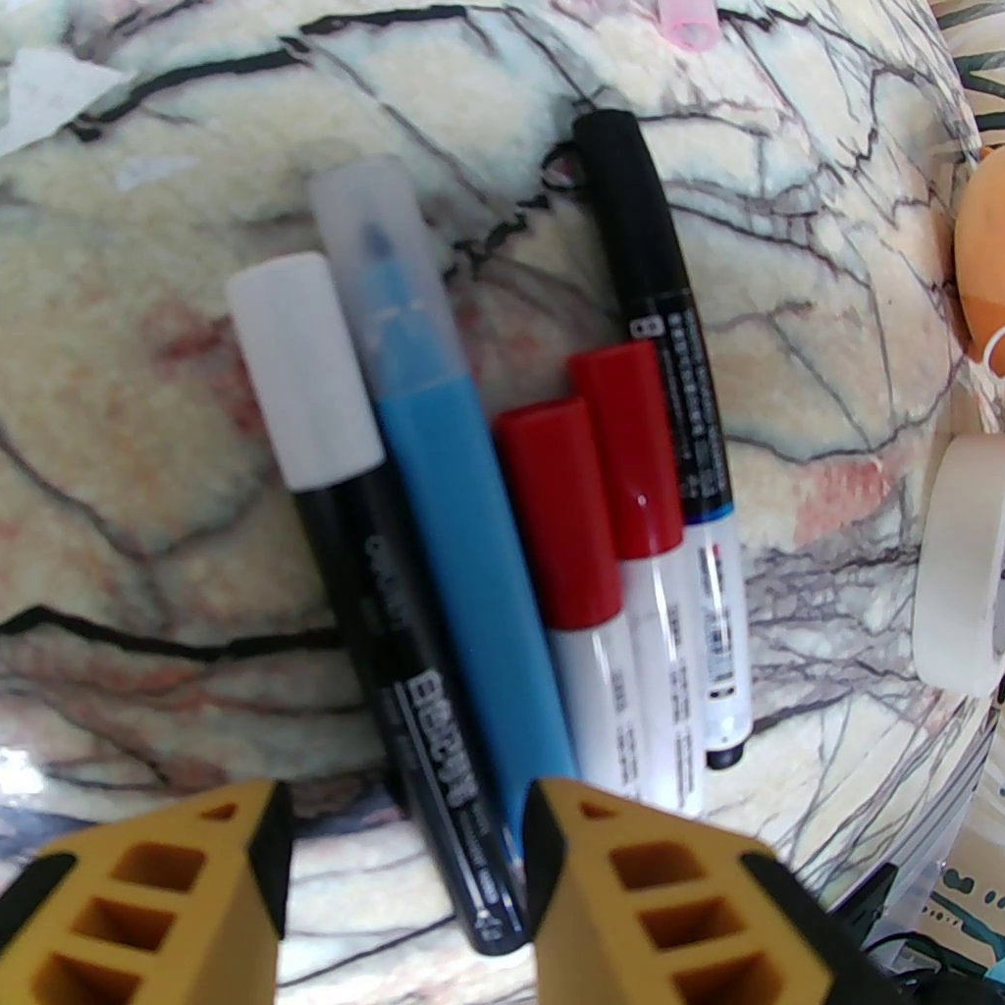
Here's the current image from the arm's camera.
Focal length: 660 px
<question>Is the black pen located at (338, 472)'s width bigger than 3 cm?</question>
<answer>no</answer>
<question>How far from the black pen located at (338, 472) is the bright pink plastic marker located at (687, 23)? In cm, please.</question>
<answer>approx. 14.0 cm</answer>
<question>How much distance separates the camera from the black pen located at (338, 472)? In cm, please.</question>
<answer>approx. 8.9 cm</answer>
